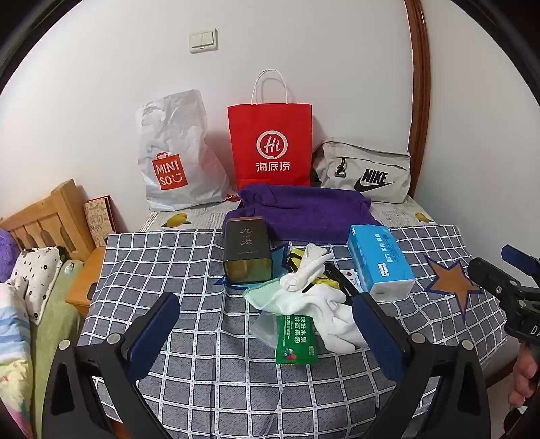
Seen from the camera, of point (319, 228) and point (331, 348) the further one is point (319, 228).
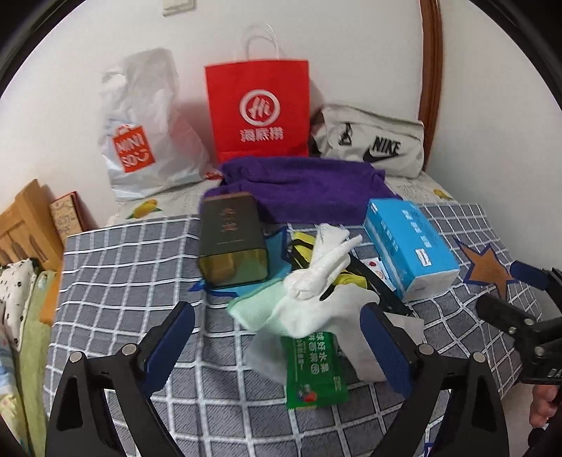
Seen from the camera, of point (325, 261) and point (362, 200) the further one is point (362, 200).
